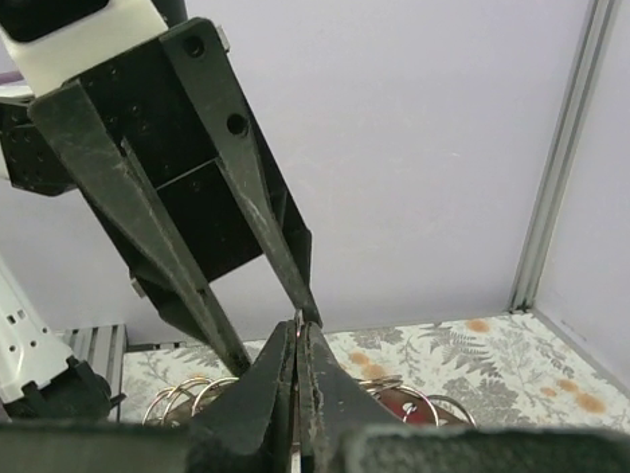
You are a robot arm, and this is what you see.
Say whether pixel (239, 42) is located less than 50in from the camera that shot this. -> yes
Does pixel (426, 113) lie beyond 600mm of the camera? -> yes
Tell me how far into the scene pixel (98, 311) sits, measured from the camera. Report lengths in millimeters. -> ~814mm
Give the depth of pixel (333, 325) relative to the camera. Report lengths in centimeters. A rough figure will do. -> ~94cm
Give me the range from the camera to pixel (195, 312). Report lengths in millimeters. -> ~175mm
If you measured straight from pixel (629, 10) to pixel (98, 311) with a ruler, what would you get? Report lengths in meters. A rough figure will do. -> ~0.90m
